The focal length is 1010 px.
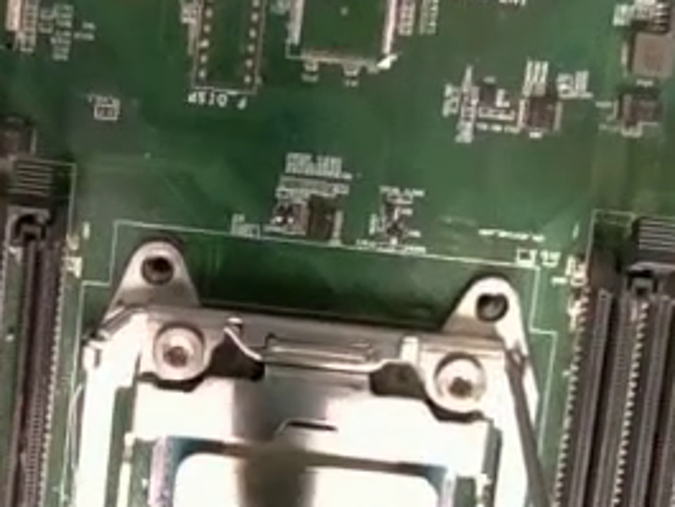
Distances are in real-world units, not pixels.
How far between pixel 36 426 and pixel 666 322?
0.345 feet

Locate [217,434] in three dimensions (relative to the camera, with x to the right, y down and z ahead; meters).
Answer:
(-0.020, 0.029, 0.166)

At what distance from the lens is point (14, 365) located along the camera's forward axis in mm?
165

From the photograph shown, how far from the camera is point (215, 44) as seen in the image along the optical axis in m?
0.163

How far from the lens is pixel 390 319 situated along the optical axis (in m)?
0.173

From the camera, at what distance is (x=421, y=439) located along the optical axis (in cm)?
16.9

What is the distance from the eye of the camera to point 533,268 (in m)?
0.174

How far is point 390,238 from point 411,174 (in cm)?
1.1

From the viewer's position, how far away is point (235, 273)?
0.555 feet

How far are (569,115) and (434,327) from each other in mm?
42

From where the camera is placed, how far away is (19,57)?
0.525ft

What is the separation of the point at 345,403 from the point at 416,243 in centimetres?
2.9

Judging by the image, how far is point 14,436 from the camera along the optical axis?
16.7 cm

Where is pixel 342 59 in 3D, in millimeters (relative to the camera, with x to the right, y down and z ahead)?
(1, -32, 166)

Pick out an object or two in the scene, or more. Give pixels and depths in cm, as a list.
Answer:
- cpu cover (304, 355): 16.7 cm
